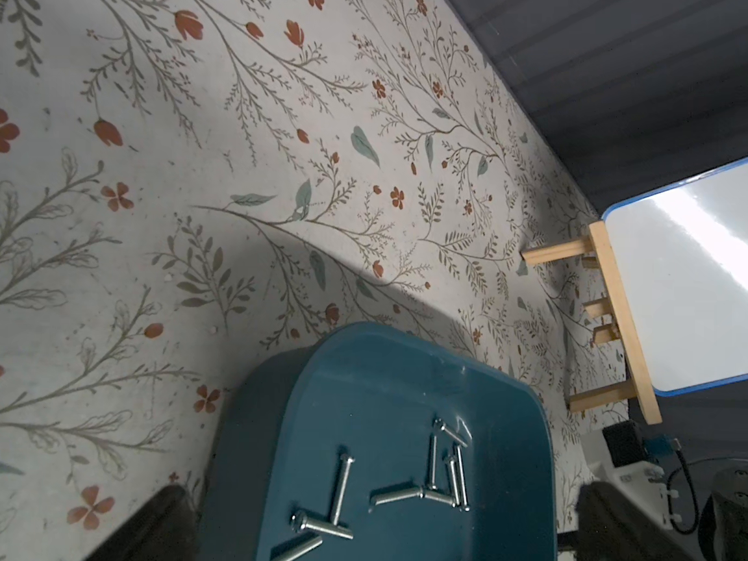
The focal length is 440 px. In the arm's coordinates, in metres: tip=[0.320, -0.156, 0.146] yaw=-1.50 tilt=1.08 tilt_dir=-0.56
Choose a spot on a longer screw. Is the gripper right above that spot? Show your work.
Longer screw: pixel (306, 524)
Spot straight below the gripper: (146, 463)
Offset right in the image ≈ 0.079 m
Offset up in the image ≈ -0.031 m
Image right, in the arm's axes = (cos(yaw), sin(yaw)) = (cos(-1.50), sin(-1.50)) = (0.071, -0.997)
Image up, in the arm's axes = (-sin(yaw), cos(yaw)) = (0.997, 0.071)
Move = offset right · image right + offset up · image up = 0.079 · (0.071, -0.997) + (-0.031) · (0.997, 0.071) = (-0.025, -0.081) m
Target = tip + move = (0.320, -0.156) + (-0.025, -0.081) = (0.295, -0.237) m
Distance to move = √((-0.025)² + (-0.081)²) = 0.085 m
Lined up (within 0.02 m)? 0.085 ≥ 0.02, so no
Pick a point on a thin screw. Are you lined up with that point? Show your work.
Thin screw: pixel (345, 470)
Spot straight below the gripper: (146, 463)
Offset right in the image ≈ 0.104 m
Offset up in the image ≈ -0.009 m
Image right, in the arm's axes = (cos(yaw), sin(yaw)) = (cos(-1.50), sin(-1.50)) = (0.071, -0.997)
Image up, in the arm's axes = (-sin(yaw), cos(yaw)) = (0.997, 0.071)
Move = offset right · image right + offset up · image up = 0.104 · (0.071, -0.997) + (-0.009) · (0.997, 0.071) = (-0.002, -0.104) m
Target = tip + move = (0.320, -0.156) + (-0.002, -0.104) = (0.318, -0.260) m
Distance to move = √((-0.002)² + (-0.104)²) = 0.104 m
Lined up (within 0.02 m)? 0.104 ≥ 0.02, so no
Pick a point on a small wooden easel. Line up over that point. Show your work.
Small wooden easel: pixel (591, 245)
Spot straight below the gripper: (146, 463)
Offset right in the image ≈ 0.378 m
Offset up in the image ≈ 0.170 m
Image right, in the arm's axes = (cos(yaw), sin(yaw)) = (cos(-1.50), sin(-1.50)) = (0.071, -0.997)
Image up, in the arm's axes = (-sin(yaw), cos(yaw)) = (0.997, 0.071)
Move = offset right · image right + offset up · image up = 0.378 · (0.071, -0.997) + 0.170 · (0.997, 0.071) = (0.196, -0.365) m
Target = tip + move = (0.320, -0.156) + (0.196, -0.365) = (0.516, -0.521) m
Distance to move = √(0.196² + (-0.365)²) = 0.414 m
Lined up to begin with (within 0.02 m)? 0.414 ≥ 0.02, so no
